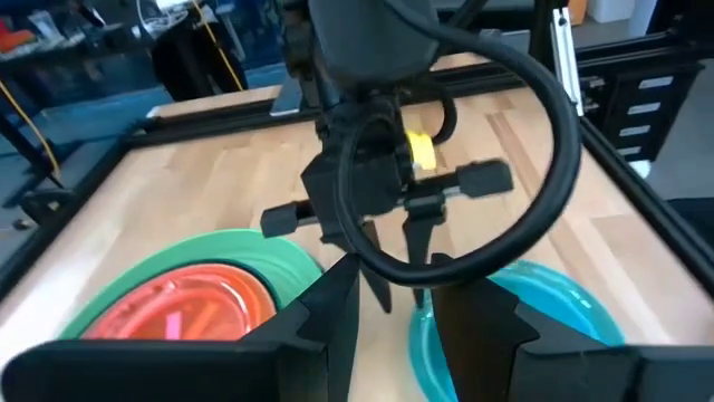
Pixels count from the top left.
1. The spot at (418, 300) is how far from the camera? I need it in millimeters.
310 millimeters.
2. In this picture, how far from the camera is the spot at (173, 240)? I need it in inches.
17.6 inches.
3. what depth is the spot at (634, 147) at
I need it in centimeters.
62.2 centimeters.
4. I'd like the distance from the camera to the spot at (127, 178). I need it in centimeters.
57.6 centimeters.
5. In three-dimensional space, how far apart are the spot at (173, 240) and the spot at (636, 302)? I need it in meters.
0.483 meters.
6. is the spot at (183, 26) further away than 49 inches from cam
Yes.
